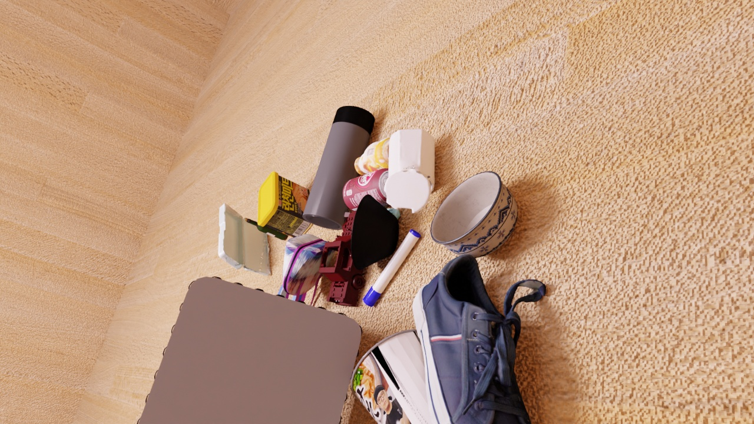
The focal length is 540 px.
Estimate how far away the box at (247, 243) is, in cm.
129.9
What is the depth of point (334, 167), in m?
1.043
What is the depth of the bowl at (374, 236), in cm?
87.1
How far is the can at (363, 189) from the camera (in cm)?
95.8
